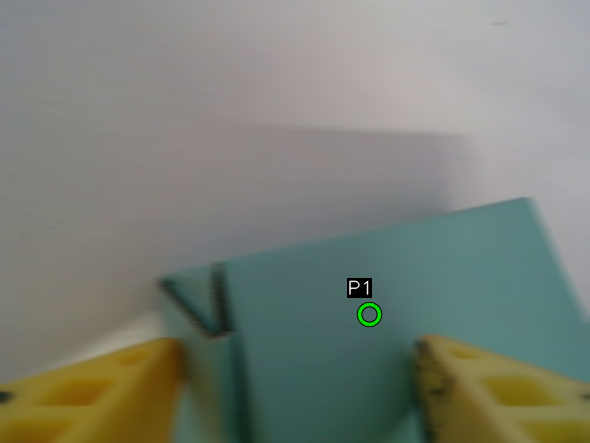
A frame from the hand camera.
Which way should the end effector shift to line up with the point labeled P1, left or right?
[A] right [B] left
A
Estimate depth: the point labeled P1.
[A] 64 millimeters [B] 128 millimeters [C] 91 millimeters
C
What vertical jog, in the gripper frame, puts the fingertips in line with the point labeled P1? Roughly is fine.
up 11 millimeters
